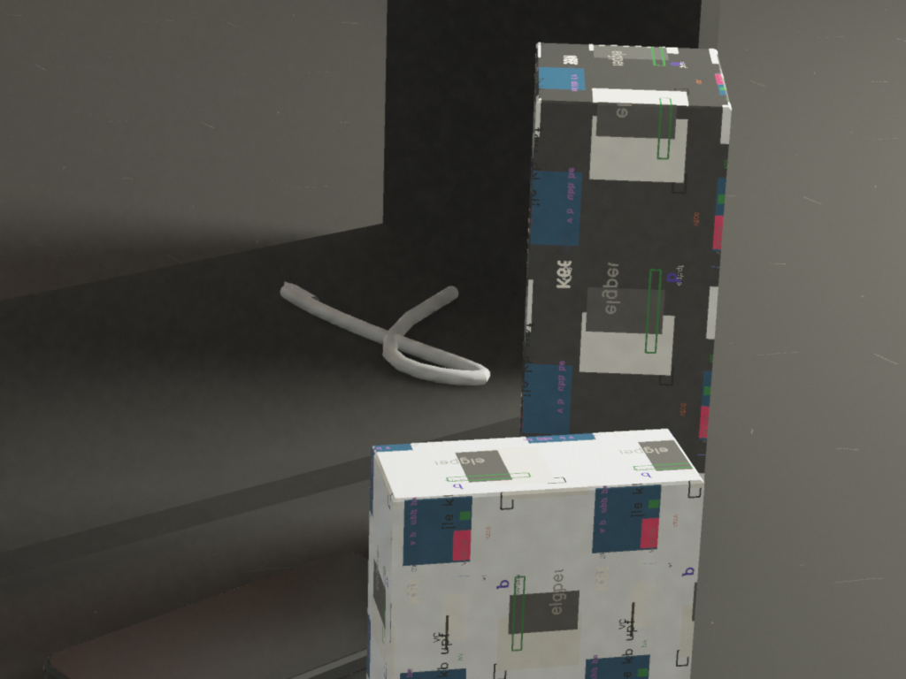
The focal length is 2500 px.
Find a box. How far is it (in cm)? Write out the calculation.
Pixel: (624, 241)
Edges: (528, 257), (719, 265)
Apparent span = √((719 - 528)² + (265 - 257)²) = 191 px
Real span ≈ 6.9 cm
Depth = focal length · real span / apparent span = 2500 · 6.9 / 191 = 90.3 cm
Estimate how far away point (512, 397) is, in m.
1.112
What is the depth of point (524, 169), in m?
1.207
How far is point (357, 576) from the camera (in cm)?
95.5
